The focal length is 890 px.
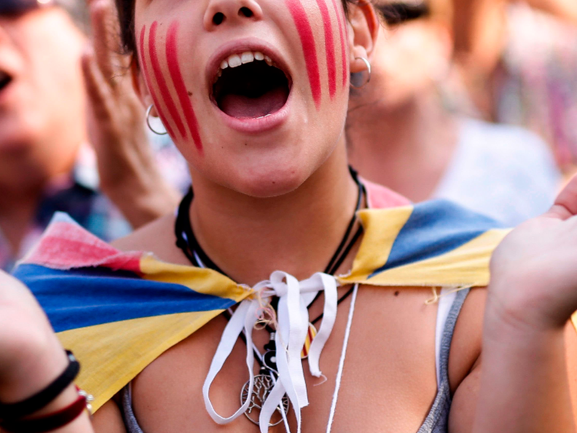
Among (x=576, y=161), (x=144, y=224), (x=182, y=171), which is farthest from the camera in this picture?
(x=576, y=161)

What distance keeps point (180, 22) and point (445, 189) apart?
1.72 meters

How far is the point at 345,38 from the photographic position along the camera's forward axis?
1850mm

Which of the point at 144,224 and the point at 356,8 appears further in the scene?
the point at 144,224

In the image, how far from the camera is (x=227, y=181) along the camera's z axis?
1725mm

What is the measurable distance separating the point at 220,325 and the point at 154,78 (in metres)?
0.52

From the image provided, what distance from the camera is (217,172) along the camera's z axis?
1.74m

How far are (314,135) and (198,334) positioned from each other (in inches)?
18.7

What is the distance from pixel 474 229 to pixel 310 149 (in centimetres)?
47

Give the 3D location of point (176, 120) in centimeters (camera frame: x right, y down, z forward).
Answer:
(-23, -19, 180)

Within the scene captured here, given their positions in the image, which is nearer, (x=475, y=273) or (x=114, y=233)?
(x=475, y=273)

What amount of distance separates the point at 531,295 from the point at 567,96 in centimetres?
285

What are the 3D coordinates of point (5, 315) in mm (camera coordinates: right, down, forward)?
(-473, 165, 1487)

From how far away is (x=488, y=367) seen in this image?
151 cm

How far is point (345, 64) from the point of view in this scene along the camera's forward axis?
6.00ft

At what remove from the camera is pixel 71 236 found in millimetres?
2037

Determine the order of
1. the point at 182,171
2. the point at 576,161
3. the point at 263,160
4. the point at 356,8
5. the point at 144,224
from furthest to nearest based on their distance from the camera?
the point at 576,161, the point at 182,171, the point at 144,224, the point at 356,8, the point at 263,160

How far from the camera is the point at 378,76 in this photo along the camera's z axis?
9.93 ft

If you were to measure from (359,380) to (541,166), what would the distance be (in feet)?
6.49

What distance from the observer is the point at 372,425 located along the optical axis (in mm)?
1697

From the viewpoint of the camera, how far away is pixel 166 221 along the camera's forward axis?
2116 mm

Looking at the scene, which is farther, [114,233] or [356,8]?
[114,233]

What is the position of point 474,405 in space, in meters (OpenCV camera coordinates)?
(0.34, 0.34, 1.68)
